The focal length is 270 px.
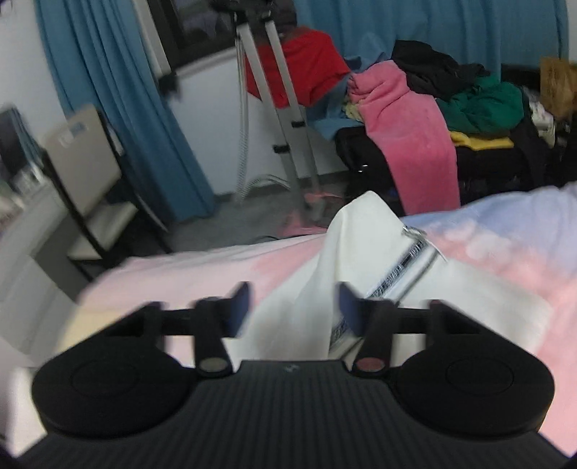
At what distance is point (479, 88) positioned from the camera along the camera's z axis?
27.25 inches

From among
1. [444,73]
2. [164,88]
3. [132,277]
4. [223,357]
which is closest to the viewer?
[223,357]

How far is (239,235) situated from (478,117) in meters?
1.287

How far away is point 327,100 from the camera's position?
1.036 metres

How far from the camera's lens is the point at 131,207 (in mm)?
1206

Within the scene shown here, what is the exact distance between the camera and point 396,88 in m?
0.873

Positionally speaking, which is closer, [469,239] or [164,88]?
[469,239]

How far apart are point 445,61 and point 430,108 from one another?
0.853 ft

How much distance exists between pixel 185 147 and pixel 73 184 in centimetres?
77.5

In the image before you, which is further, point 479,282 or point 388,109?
point 388,109

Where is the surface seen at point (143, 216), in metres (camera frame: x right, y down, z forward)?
(-0.803, -0.058, 1.275)

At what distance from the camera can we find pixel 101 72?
1.122 m

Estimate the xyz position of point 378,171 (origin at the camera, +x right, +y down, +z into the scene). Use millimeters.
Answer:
(267, -178, 812)

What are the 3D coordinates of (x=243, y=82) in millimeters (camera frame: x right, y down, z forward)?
(-170, -487, 800)

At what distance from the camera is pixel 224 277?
0.294m

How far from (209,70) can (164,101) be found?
31.5 cm

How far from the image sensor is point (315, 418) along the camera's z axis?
43 millimetres

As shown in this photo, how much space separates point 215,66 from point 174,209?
37.03 inches

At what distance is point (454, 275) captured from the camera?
0.215 metres

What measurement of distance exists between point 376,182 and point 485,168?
0.379 m

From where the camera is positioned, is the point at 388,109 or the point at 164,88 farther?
the point at 164,88

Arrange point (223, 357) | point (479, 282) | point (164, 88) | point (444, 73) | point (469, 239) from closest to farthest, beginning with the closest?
point (223, 357) → point (479, 282) → point (469, 239) → point (444, 73) → point (164, 88)

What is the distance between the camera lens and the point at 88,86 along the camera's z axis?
45.58 inches
